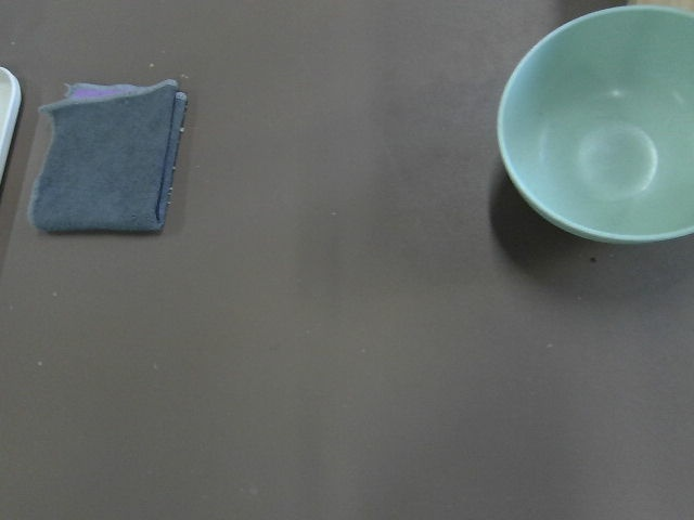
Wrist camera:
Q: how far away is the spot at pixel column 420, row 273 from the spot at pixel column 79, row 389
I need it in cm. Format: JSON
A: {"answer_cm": 27.2}
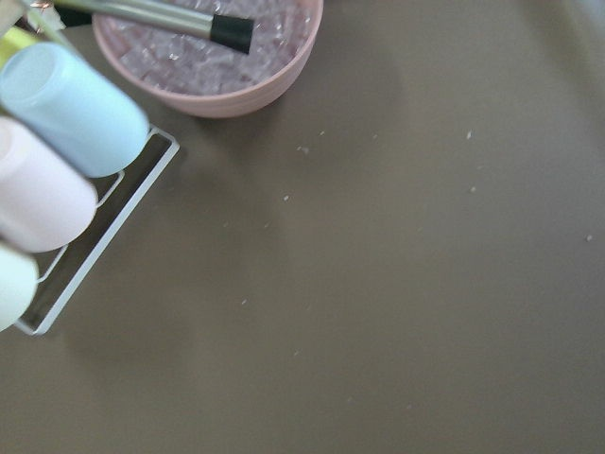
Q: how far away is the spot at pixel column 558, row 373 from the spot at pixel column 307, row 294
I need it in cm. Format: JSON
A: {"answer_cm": 22.9}
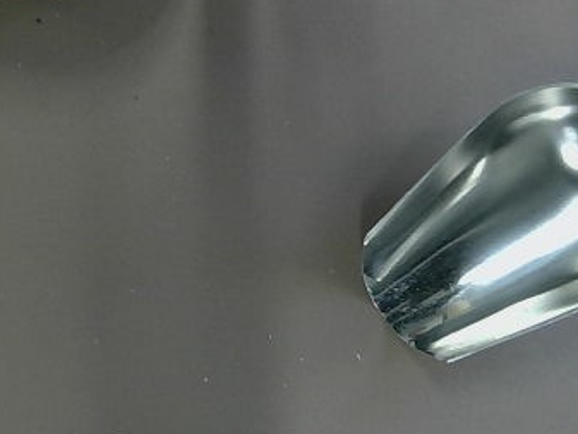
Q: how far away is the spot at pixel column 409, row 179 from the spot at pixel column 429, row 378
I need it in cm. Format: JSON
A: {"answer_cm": 9.7}
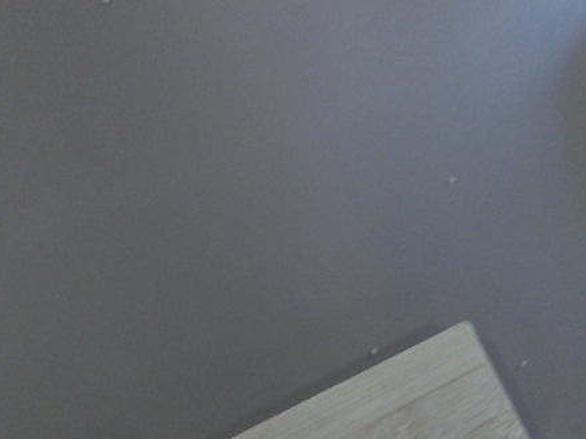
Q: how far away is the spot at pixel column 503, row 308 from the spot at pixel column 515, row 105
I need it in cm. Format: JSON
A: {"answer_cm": 11.6}
